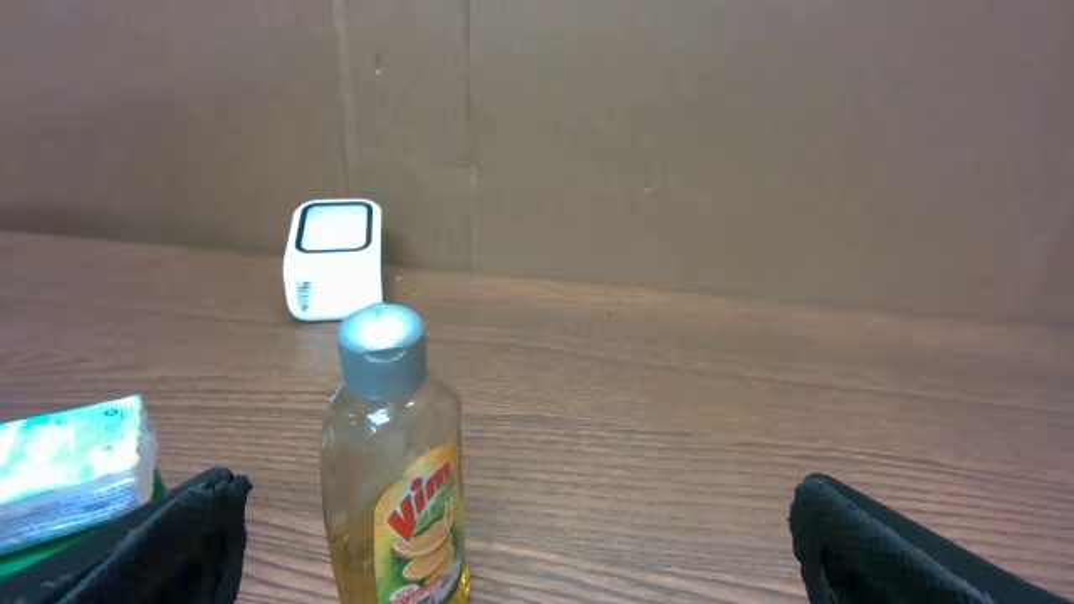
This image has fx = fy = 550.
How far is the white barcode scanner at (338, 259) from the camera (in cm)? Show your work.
Real span ≈ 8.8 cm
Edge pixels: (283, 261), (379, 259)
Span in the image = sqrt((379 - 283)^2 + (261 - 259)^2) = 96 px
Depth = focal length * real span / span in the image = 550 * 8.8 / 96 = 50.4 cm
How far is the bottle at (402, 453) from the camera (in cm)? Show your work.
Real span ≈ 5.3 cm
Edge pixels: (323, 458), (460, 451)
Span in the image = sqrt((460 - 323)^2 + (458 - 451)^2) = 137 px
Depth = focal length * real span / span in the image = 550 * 5.3 / 137 = 21.3 cm
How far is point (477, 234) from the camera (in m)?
0.635
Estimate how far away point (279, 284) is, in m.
0.603
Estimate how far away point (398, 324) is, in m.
0.195
